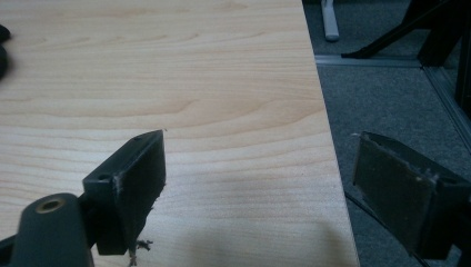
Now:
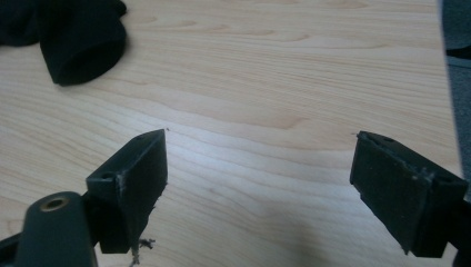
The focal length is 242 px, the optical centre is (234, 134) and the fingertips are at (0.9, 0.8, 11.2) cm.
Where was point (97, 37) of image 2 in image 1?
out of view
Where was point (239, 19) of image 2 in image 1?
[133, 30]
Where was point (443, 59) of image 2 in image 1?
[309, 38]
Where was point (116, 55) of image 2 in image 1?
out of view
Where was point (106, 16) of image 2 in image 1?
out of view
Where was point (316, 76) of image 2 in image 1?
[205, 64]
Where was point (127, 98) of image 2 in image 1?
[6, 116]
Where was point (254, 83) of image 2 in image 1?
[147, 80]
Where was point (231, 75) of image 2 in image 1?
[124, 76]
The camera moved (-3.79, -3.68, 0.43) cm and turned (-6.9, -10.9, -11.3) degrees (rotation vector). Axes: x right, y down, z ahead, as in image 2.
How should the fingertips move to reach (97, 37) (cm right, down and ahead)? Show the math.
Match in image 1: out of view, so can't triangulate
Estimated depth ~ 21.4 cm
Right of the camera ~ -12.3 cm
Down from the camera ~ -8.7 cm
Offset = (right, down, depth) - fingertips = (-12.3, -8.7, 21.4) - (0.9, 0.8, 11.2) = (-13.2, -9.5, 10.2) cm
Between the fingers? no
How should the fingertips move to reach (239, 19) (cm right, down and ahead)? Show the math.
Match in image 1: (133, 30)
Lens distortion: small
Corrected for the turn = (133, 30) rotated by (6.9, 10.9, 11.3) degrees = (204, -14)
Disparity in x = 204 - 239 = -35 px
Pixels from centre = 204 - 234 = -30 px
Depth = (focal length * move right - pixels from centre * move ahead) / disparity = (242 * (-3.79) - (-30) * 0.43) / (-35) = (-917.18 - (-12.9)) / (-35) = -904.28 / (-35) = 25.8 cm
Right of the camera = (x - centre x) * depth / focal length = (239 - 234) * 25.8 / 242 = 0.5 cm
Down from the camera = (y - centre y) * depth / focal length = (19 - 134) * 25.8 / 242 = -12.3 cm
Offset = (right, down, depth) - fingertips = (0.5, -12.3, 25.8) - (0.9, 0.8, 11.2) = (-0.4, -13.1, 14.6) cm
Between the fingers? no
